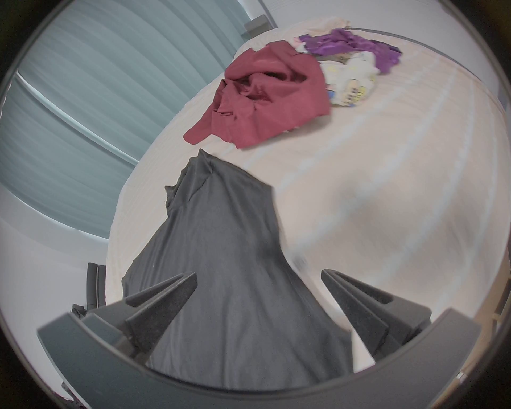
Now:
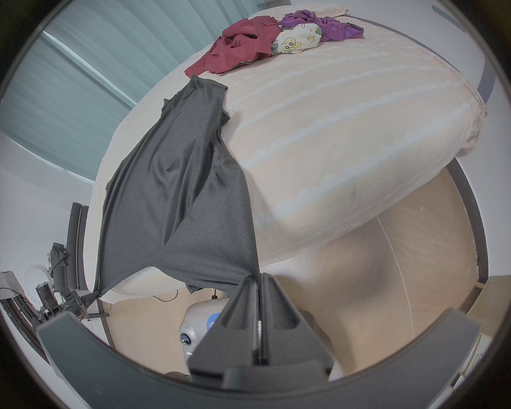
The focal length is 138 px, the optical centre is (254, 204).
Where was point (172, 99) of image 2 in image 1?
[178, 189]
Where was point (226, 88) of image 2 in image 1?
[271, 191]
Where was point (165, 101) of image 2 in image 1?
[168, 189]
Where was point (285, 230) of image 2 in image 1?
out of view
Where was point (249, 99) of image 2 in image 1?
[335, 236]
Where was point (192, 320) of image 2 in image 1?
out of view
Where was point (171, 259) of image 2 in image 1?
out of view
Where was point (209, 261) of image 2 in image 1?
out of view
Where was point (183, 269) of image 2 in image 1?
out of view
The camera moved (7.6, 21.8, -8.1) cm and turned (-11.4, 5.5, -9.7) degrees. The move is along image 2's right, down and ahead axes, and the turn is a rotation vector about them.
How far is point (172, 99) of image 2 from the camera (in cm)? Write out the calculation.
Match in image 1: (178, 189)
Lens distortion: too large to triangulate
Estimated depth ≈ 32.4 cm
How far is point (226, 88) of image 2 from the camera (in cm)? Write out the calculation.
Match in image 1: (271, 191)
Lens distortion: too large to triangulate
Estimated depth ≈ 25.6 cm
